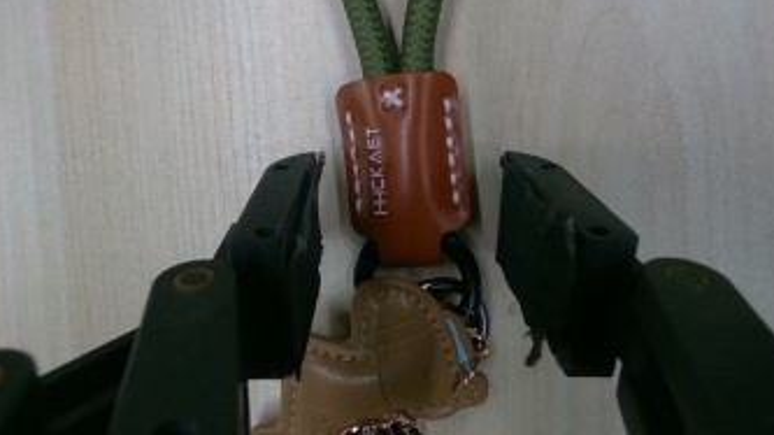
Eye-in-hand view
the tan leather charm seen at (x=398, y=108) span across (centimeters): 2.4
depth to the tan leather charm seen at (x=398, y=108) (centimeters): 9.9
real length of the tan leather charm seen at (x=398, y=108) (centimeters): 3.8
